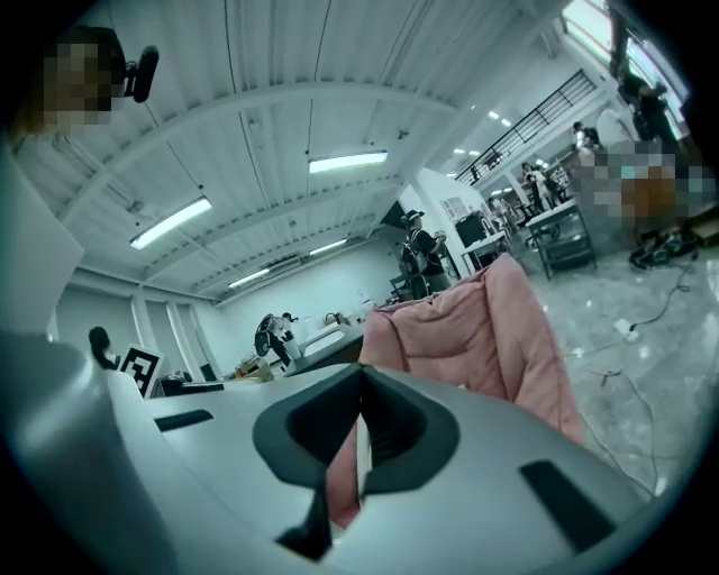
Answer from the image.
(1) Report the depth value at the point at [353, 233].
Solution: ~4.62m
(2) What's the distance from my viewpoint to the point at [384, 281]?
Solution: ~4.80m
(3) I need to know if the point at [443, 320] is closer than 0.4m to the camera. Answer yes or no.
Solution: no
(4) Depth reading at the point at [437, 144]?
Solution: ~2.26m
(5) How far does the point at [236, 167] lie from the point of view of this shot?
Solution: ~1.50m
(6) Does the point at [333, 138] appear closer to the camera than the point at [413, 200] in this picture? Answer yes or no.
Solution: yes
